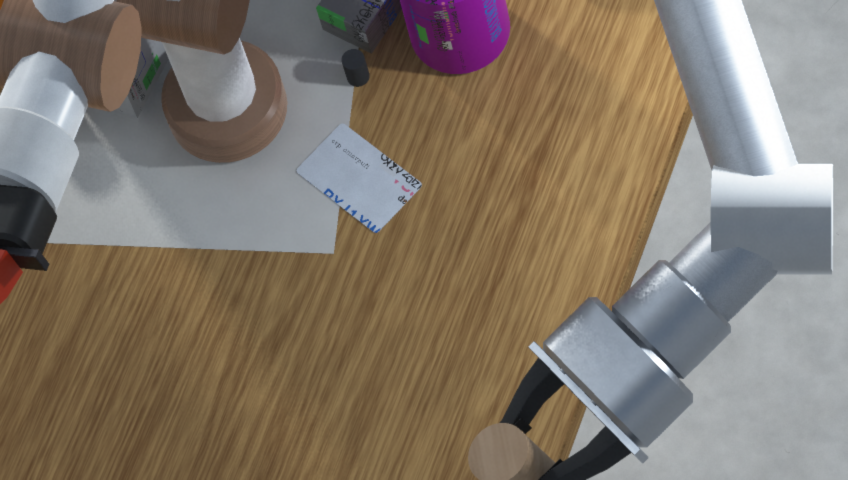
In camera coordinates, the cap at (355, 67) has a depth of 2.50 meters.
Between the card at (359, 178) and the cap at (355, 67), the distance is 0.09 meters.
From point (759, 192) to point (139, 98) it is 0.60 meters.
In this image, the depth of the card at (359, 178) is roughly 2.49 meters.
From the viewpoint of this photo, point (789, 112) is 3.46 meters away.
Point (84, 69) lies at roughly 2.12 meters from the camera.
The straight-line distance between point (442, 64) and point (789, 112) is 1.03 meters.
